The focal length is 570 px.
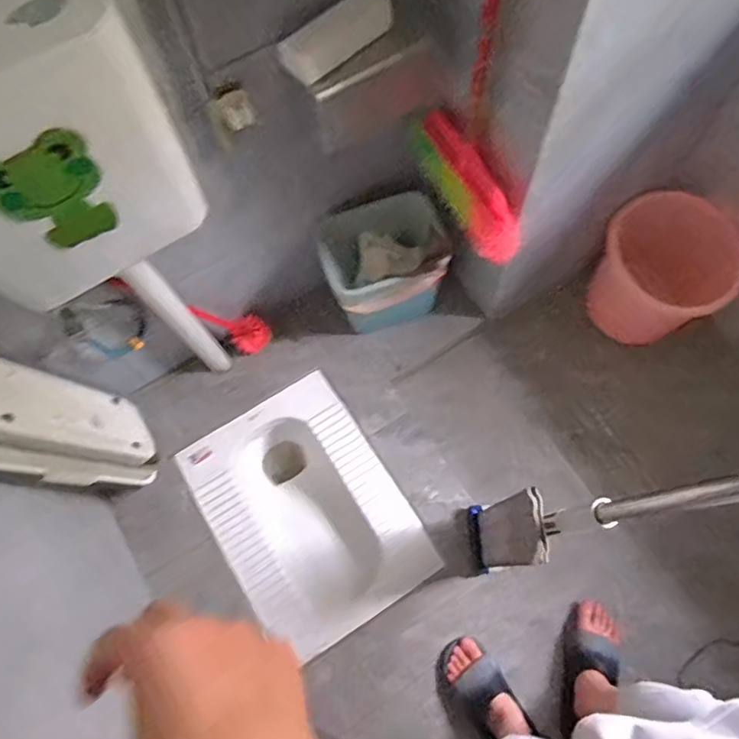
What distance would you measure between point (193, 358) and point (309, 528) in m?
0.495

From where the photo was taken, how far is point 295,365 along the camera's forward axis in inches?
57.93

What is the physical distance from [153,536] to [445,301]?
2.953 ft

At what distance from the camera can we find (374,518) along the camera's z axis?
1300 millimetres

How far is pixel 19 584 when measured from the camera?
2.939ft

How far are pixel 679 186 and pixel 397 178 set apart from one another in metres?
0.611

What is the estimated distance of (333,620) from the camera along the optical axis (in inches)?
49.03

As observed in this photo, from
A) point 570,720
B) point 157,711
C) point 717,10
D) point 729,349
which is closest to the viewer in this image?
point 157,711

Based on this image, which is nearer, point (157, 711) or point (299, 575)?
point (157, 711)

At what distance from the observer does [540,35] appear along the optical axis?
0.737m

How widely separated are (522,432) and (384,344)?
407 mm

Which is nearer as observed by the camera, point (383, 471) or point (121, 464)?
point (121, 464)

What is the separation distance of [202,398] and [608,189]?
1074mm

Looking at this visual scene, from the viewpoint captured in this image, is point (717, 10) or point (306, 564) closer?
point (717, 10)

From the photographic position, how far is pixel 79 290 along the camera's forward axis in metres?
0.922

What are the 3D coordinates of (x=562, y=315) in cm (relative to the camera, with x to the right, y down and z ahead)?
(49.4, -13.9, 145.7)

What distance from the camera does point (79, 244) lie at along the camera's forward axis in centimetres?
82.9

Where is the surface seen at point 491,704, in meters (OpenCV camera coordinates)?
(0.253, 0.693, 1.161)

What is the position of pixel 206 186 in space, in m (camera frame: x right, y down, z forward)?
(-0.356, -0.400, 1.280)

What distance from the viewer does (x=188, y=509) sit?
1.410 m

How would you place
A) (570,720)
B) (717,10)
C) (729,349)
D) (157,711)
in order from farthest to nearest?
(729,349) → (570,720) → (717,10) → (157,711)

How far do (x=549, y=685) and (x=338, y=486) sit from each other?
0.647m

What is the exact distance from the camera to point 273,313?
1433 millimetres
